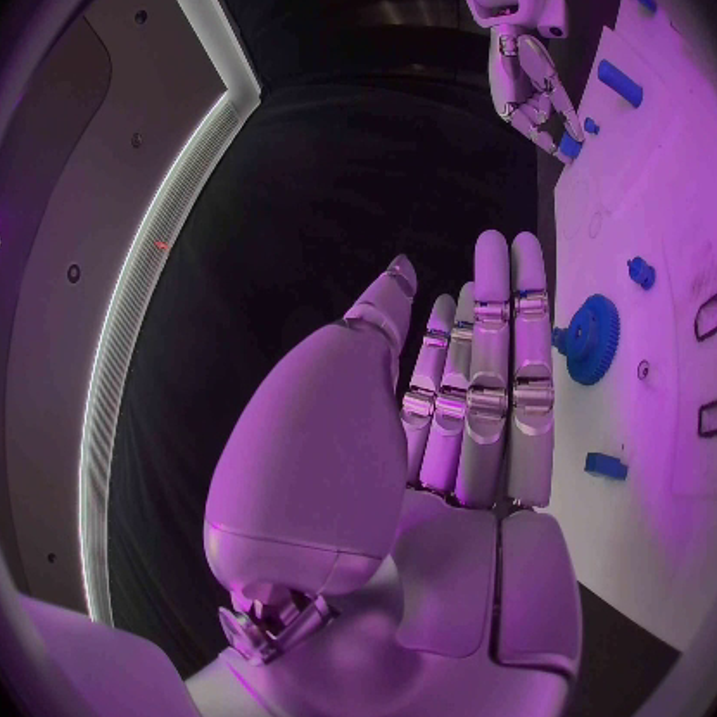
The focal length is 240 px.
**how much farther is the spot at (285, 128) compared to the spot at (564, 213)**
I'd say 72.0 cm.

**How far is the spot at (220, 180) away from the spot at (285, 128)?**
That's roughly 41.1 cm.

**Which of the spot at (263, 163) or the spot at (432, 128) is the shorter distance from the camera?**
The spot at (432, 128) is closest.

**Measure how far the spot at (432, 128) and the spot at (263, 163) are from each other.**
Looks like 76.5 cm.

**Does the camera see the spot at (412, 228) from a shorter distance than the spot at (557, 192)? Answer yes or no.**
no

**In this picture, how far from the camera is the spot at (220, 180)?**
99.2 cm, roughly.

